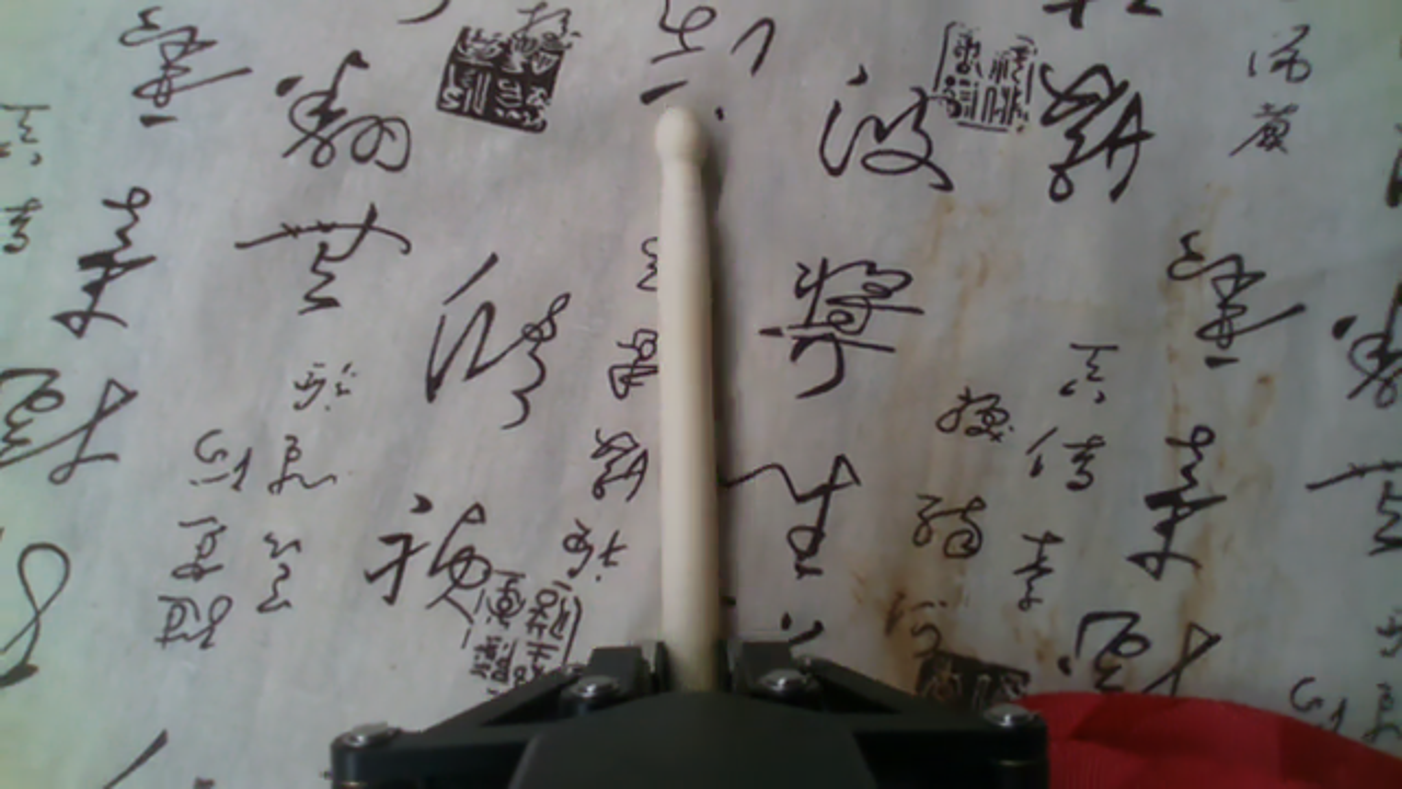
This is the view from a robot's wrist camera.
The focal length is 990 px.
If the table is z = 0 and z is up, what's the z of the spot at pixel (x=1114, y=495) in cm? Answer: around 0.0 centimeters
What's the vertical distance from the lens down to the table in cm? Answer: around 27.3 centimeters
